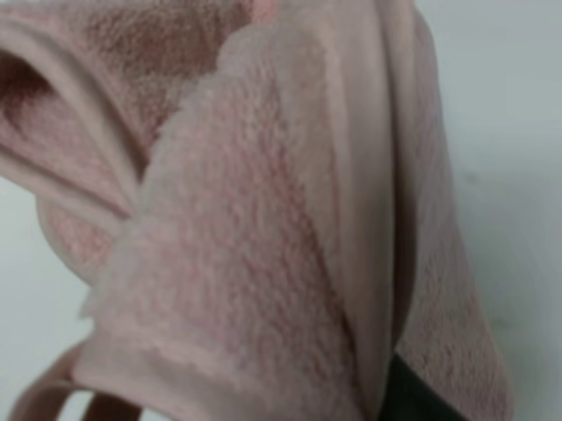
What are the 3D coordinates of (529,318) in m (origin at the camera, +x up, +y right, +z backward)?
(-0.054, 0.125, -0.275)

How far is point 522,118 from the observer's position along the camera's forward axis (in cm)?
26.8

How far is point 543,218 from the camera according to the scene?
0.271 m

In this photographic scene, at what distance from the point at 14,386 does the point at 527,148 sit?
0.263 m

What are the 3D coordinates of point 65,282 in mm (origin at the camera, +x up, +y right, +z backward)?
(-30, -95, -232)

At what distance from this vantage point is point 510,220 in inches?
10.53

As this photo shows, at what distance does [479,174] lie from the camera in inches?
10.40

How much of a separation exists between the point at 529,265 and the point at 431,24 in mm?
129

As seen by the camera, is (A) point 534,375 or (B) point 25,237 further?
(A) point 534,375

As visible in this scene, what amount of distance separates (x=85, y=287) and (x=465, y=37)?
8.30 inches

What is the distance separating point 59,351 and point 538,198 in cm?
23.8

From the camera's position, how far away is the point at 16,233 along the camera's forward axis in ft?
0.742

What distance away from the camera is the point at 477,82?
261mm

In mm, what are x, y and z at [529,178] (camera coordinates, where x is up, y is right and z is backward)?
(18, 122, -269)

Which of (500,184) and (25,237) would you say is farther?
(500,184)

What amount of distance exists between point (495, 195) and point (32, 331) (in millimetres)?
223

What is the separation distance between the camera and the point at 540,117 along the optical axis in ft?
0.887

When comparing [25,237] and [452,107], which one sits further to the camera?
[452,107]

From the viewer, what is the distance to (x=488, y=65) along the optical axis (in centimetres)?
26.1

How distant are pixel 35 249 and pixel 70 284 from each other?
0.021 meters

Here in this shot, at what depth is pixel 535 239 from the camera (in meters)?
0.270
